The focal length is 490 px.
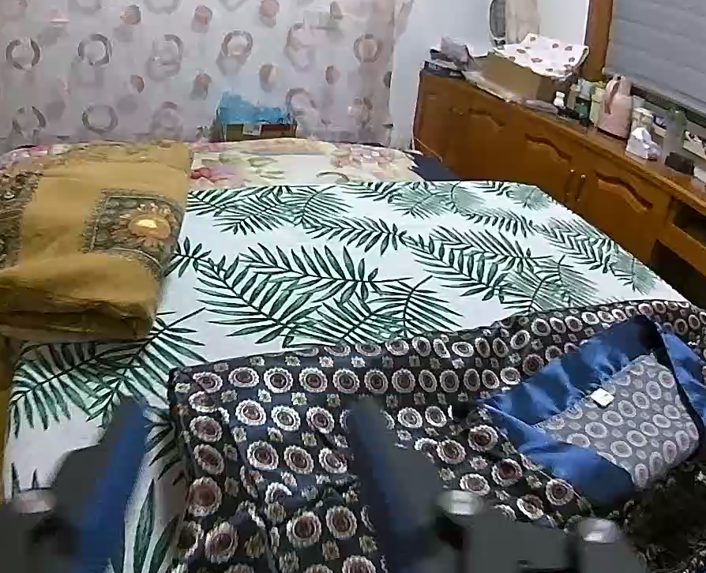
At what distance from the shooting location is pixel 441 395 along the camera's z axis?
298 millimetres

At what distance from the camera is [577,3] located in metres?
1.821

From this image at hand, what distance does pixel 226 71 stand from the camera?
1998mm

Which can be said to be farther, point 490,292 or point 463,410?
point 490,292

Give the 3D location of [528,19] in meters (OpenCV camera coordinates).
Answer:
(0.929, -1.279, 2.039)

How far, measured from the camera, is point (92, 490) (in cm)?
7.2

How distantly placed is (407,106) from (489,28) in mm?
689

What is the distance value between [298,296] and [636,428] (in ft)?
0.885

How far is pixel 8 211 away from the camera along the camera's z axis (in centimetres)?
30.8

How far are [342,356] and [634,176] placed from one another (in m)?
1.527

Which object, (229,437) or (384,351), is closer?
(229,437)

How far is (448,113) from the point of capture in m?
2.262

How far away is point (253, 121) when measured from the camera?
6.630 feet

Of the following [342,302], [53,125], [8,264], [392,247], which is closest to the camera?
[8,264]

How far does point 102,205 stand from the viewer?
335 millimetres

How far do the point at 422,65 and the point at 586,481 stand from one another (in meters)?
2.484

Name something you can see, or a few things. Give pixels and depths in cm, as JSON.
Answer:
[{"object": "folded brown blanket", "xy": [76, 241], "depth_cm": 30.2}, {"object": "bed", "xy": [378, 264], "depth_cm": 43.9}, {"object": "patterned garment", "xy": [417, 431], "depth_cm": 26.8}]

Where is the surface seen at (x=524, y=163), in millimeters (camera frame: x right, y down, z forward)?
(710, -484, 1853)
